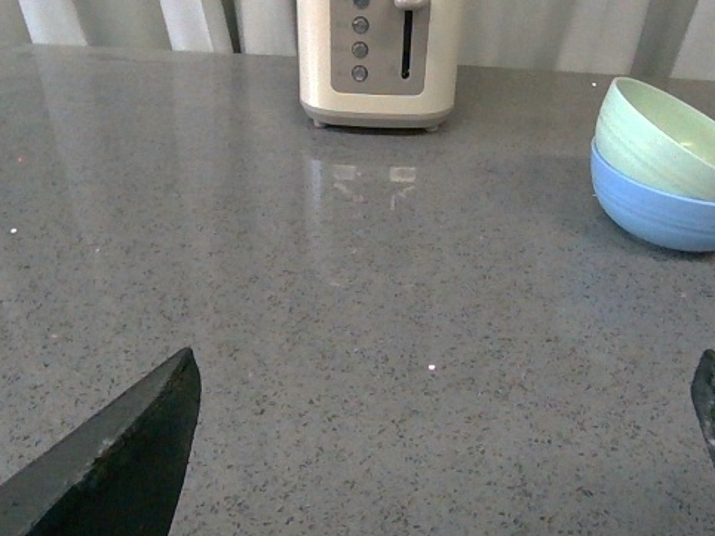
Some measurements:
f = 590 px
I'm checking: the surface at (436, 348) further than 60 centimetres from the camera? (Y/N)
N.
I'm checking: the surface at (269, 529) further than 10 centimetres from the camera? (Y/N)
Y.
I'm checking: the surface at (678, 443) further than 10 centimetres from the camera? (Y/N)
Y.
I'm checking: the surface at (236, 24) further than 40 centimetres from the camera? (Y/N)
Y.
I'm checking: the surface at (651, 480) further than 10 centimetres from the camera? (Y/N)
Y.
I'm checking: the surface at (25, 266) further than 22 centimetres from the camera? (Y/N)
Y.
